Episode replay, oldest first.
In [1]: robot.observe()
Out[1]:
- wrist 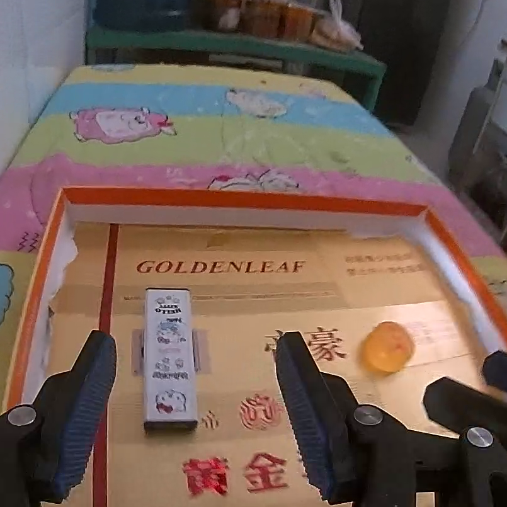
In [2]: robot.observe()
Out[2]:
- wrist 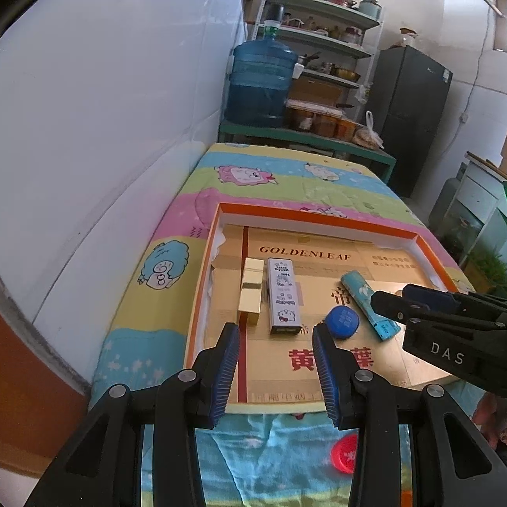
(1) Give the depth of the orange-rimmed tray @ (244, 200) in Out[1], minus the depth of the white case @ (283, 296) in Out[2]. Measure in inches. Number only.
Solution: 2.7
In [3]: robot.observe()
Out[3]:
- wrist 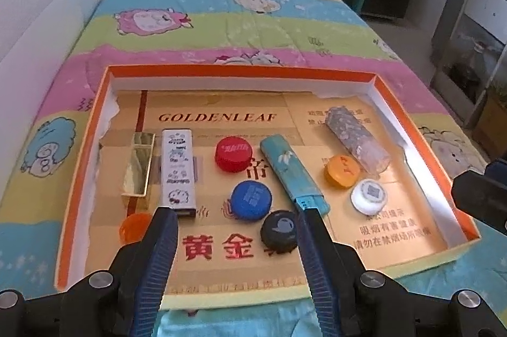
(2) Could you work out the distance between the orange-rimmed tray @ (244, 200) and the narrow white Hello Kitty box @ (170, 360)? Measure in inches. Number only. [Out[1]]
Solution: 5.4
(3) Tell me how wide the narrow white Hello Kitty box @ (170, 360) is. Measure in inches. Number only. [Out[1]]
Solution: 1.1
